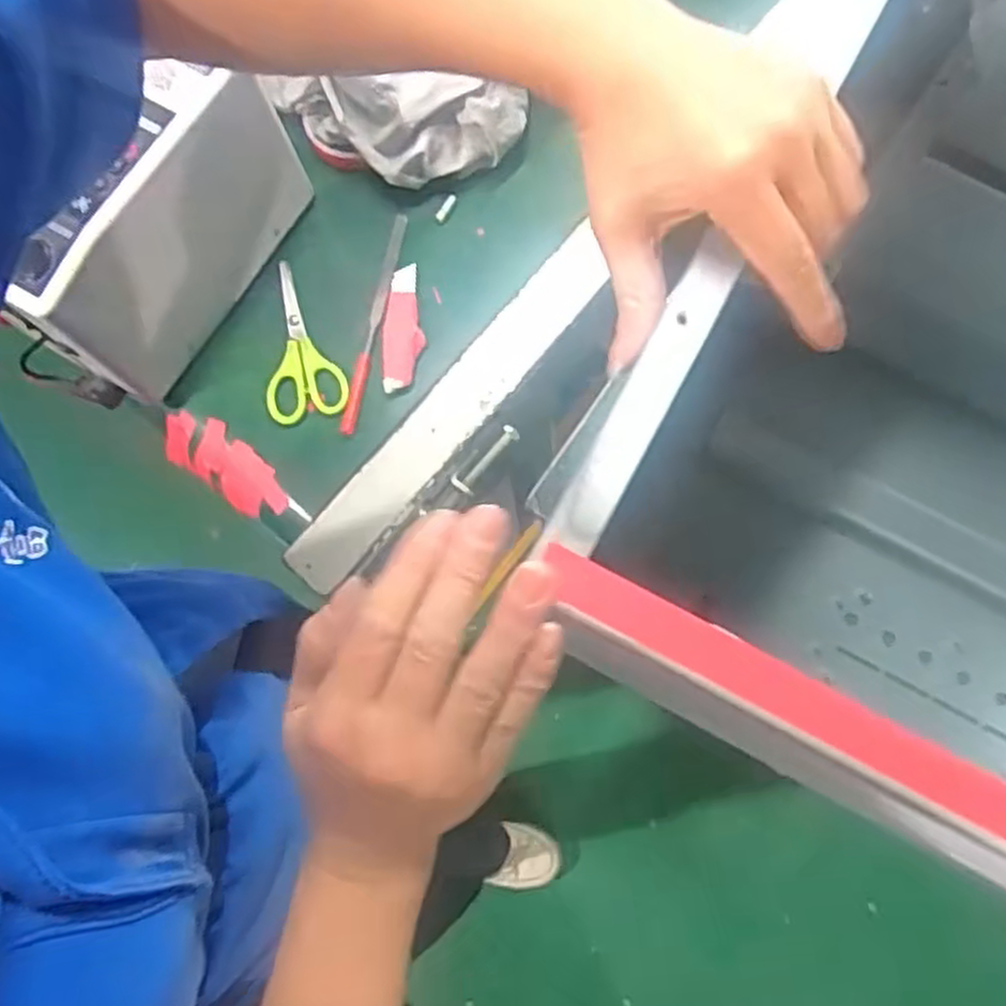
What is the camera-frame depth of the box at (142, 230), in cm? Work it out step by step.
Edges: (257, 81), (74, 360)
Actual span across the line of sight ≈ 22.4 cm
Span in the image = √((257 − 74)² + (360 − 81)²) = 334 px
Focal length ≈ 800 px
Depth = focal length × actual span / span in the image = 800 × 22.4 / 334 = 53.7 cm
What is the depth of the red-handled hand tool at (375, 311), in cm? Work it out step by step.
Edges: (403, 213), (344, 435)
Actual span across the line of sight ≈ 17.1 cm
Span in the image = √((403 − 344)² + (435 − 213)²) = 230 px
Depth = focal length × actual span / span in the image = 800 × 17.1 / 230 = 59.5 cm
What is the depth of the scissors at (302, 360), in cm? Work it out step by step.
Edges: (289, 265), (273, 421)
Actual span across the line of sight ≈ 11.6 cm
Span in the image = √((289 − 273)² + (421 − 265)²) = 157 px
Depth = focal length × actual span / span in the image = 800 × 11.6 / 157 = 59.1 cm
